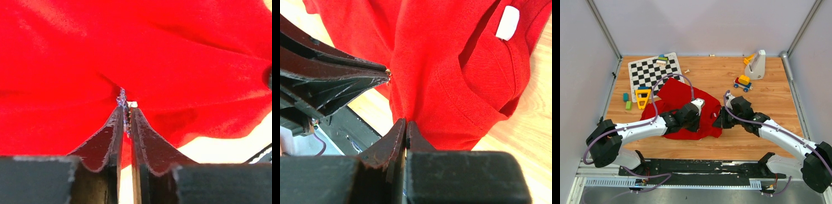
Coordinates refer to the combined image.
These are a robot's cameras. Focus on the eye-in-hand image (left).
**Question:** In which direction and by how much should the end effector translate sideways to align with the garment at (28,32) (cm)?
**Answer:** 7.4 cm left.

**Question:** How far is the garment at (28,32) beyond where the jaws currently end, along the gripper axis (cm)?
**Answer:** 6.2 cm.

